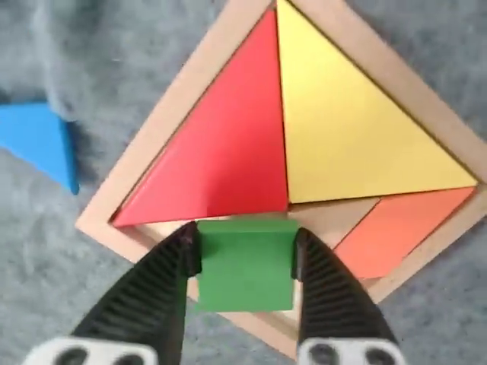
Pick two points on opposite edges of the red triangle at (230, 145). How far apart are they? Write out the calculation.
Actual size ≈ 4.2 cm
Edge pixels: (190, 115), (286, 186)
Apparent size = √((286 - 190)² + (186 - 115)²) = 119 px
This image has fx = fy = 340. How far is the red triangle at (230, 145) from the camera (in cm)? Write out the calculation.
Distance from the camera = focal length × actual size / apparent size = 340 × 4.2 / 119 = 12.0 cm
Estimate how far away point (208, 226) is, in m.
0.12
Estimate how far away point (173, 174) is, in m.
0.12
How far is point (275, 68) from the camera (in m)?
0.11
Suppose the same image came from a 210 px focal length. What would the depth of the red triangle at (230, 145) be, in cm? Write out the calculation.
Distance from the camera = focal length × actual size / apparent size = 210 × 4.2 / 119 = 7.4 cm
